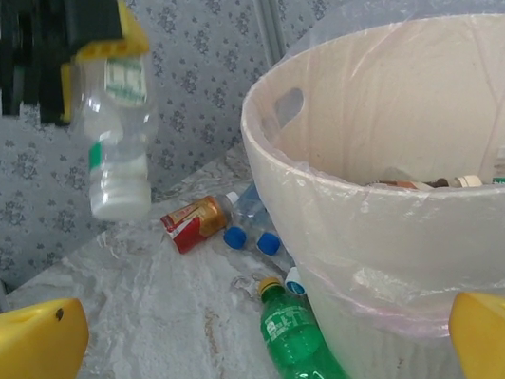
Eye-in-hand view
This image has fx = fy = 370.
The lateral offset of the bin at <456, 77> from the gripper fingertips is 7 inches right.
The green bottle at <312, 374> is located 12 inches from the end effector's fingertips.
The forward distance from the fingertips along the tool axis to the bin at <456, 77> is 12 inches.
